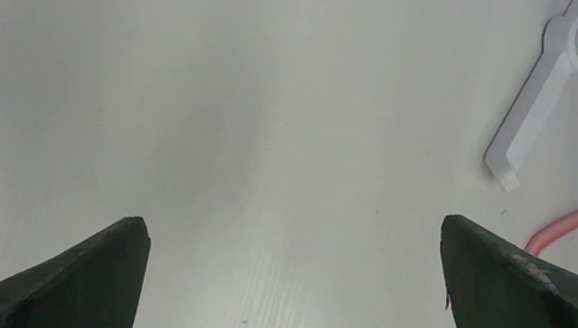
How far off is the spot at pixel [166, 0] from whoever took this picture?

289 mm

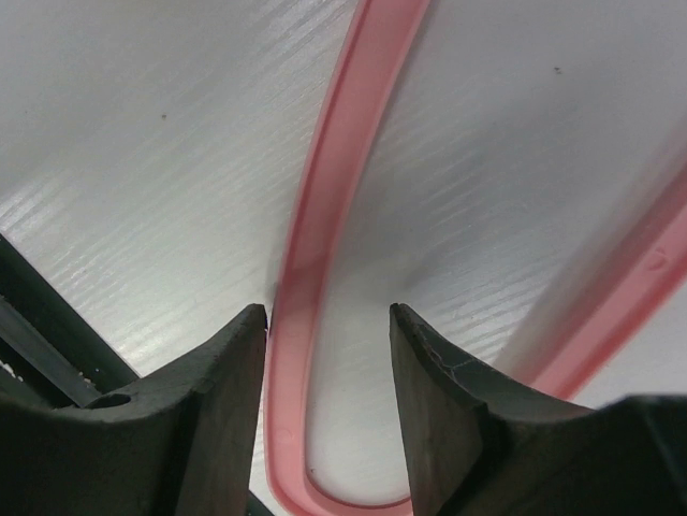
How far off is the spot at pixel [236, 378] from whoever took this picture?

102 mm

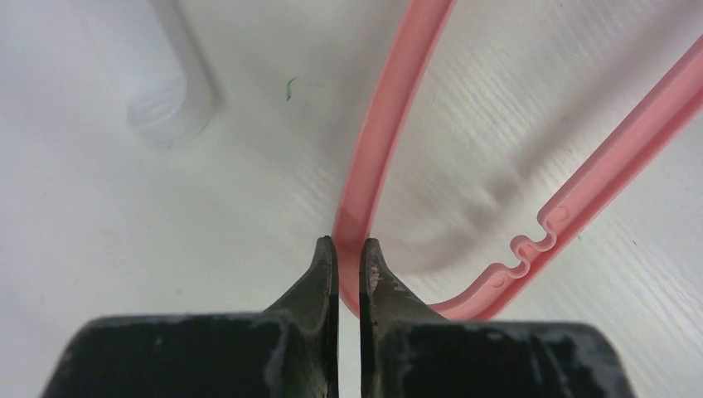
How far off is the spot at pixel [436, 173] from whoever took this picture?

159 mm

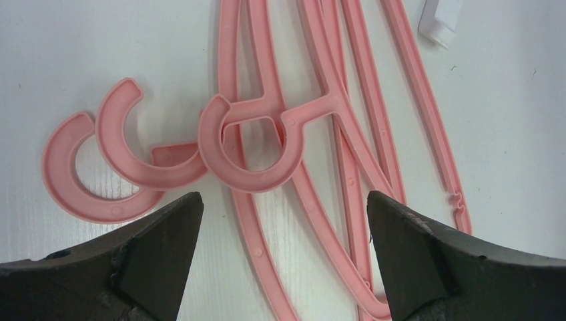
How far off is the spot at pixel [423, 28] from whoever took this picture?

282 mm

